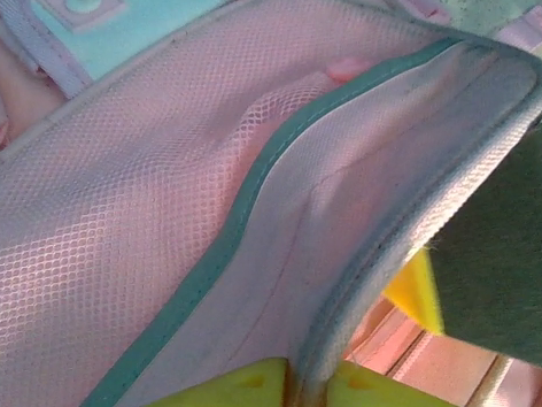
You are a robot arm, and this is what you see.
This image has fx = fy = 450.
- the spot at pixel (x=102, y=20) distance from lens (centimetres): 18.8
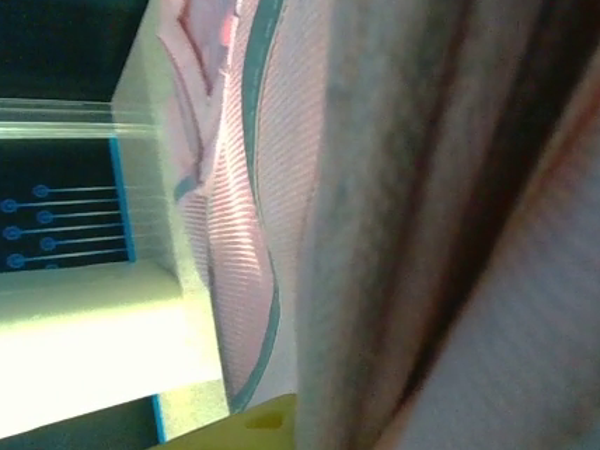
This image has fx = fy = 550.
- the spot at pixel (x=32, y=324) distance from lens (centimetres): 48.8
